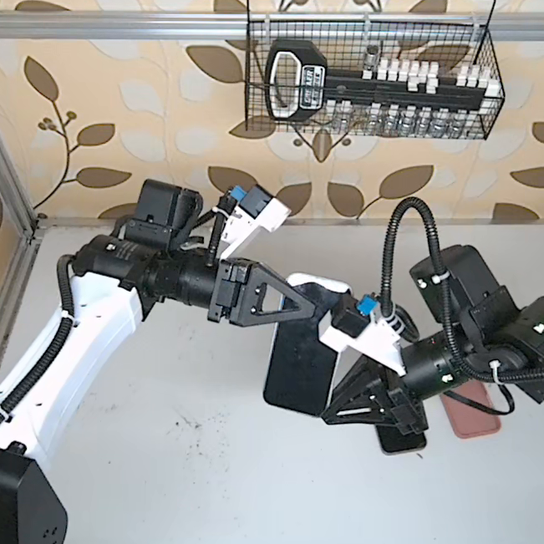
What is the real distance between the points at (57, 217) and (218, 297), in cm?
77.9
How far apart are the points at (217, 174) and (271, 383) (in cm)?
61.7
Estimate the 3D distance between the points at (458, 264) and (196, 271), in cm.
26.4
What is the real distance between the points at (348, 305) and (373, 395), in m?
0.10
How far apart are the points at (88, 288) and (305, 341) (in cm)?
24.4
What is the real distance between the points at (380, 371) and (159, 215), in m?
0.27
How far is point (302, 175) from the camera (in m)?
1.17
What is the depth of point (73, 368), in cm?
49.8
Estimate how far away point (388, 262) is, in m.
0.58
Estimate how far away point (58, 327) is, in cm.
52.0
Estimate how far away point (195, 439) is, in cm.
94.1
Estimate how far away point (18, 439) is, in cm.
45.1
